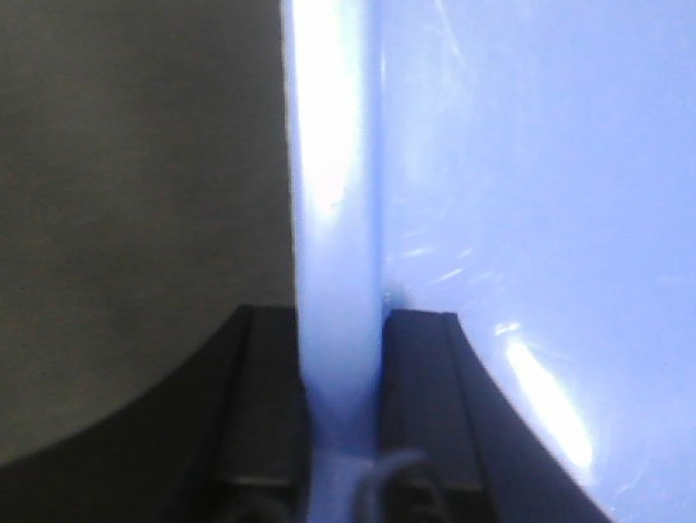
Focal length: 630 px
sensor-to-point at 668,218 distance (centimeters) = 15.0
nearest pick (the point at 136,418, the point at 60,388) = point at 136,418
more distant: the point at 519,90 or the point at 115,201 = point at 115,201
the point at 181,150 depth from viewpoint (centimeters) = 32.2
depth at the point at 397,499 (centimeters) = 7.7
